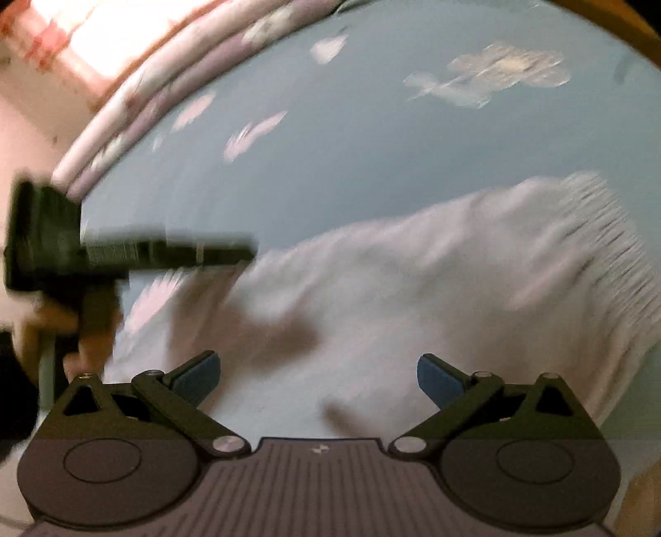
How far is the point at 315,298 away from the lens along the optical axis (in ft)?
0.761

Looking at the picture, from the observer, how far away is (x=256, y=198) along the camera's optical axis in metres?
0.344

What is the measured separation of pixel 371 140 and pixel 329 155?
50 mm

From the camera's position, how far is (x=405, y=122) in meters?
0.289

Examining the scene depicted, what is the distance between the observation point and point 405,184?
0.254 metres

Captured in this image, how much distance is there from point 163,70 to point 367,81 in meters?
0.738

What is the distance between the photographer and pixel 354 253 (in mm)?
229

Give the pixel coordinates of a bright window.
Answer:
(82, 28)

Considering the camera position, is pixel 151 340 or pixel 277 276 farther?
pixel 151 340

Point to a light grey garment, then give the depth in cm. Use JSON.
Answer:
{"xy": [413, 297], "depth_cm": 19.3}

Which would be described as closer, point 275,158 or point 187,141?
point 275,158

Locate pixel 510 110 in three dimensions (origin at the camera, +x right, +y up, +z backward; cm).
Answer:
(19.5, 17.7, -23.3)

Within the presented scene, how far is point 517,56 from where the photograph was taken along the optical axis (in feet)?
0.849

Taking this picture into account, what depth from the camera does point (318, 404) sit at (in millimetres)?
195

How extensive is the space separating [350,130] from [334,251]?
0.574ft

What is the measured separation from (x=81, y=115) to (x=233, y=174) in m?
2.602

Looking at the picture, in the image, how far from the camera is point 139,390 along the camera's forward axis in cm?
7.4

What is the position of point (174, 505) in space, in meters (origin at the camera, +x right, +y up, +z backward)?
(-0.024, -0.037, -0.038)

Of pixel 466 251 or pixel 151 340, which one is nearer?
pixel 466 251
